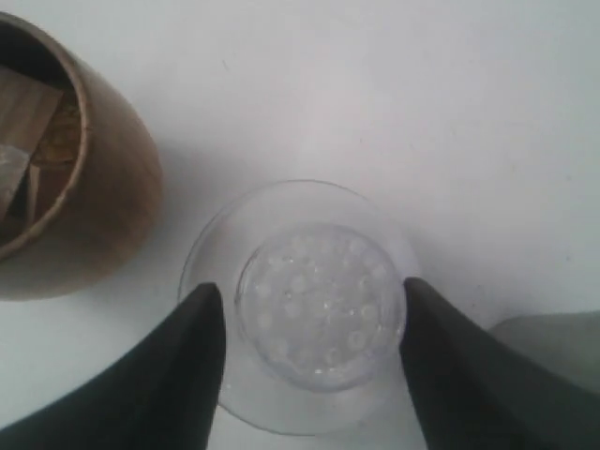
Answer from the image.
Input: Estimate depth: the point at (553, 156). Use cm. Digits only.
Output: 21.1
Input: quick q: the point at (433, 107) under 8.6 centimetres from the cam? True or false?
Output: false
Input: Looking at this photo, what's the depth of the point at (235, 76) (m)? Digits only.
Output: 0.203
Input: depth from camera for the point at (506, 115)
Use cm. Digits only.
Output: 21.2
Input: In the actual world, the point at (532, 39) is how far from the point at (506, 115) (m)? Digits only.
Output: 0.043
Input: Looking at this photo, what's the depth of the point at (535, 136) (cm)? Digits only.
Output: 21.2
